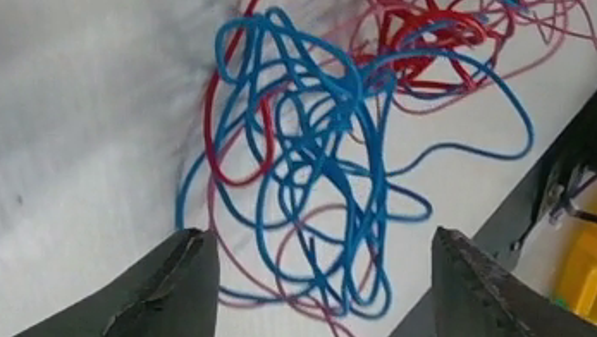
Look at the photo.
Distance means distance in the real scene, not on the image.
Measure pixel [444, 66] to pixel [193, 172], straight line. Round it.
=> 0.15m
Tell me how far into the scene pixel [284, 270] sits, measured from the camera. Round it.
=> 0.28m
What's the range from the camera to pixel [150, 164]? Round it.
=> 0.20m
What distance is pixel [382, 26] from the camera at? Round it.
=> 0.26m
Need depth of pixel [443, 269] from the camera. Round it.
=> 0.14m
Is pixel [444, 66] further back in the scene than pixel [193, 172]?
=> yes
